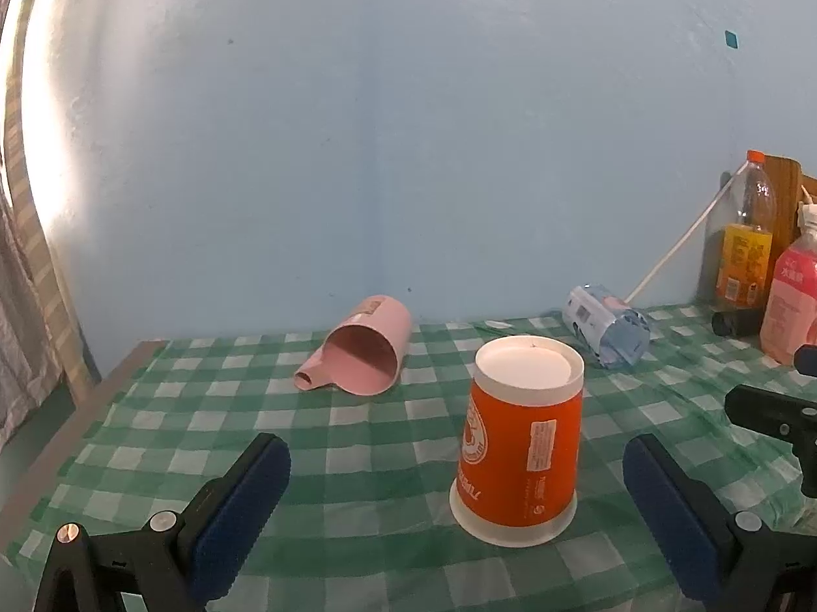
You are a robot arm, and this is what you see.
Would moving the orange paper cup a bit to the left, as the camera sees it, bring it sideways closer to the pink mug?
[A] no
[B] yes
B

With x increasing to the right across the image, is the x-coordinate of the pink mug less than that of the orange paper cup?
[A] no
[B] yes
B

Someone says the orange paper cup is nearer to the camera than the pink mug. Are they right?
[A] yes
[B] no
A

Suppose a leash fixed at the camera lets a toy go as far as the orange paper cup at most. Could the toy get to the pink mug?
[A] no
[B] yes
A

Would the pink mug have a bigger row number than the orange paper cup in an image array where row 0 is the top?
[A] no
[B] yes
A

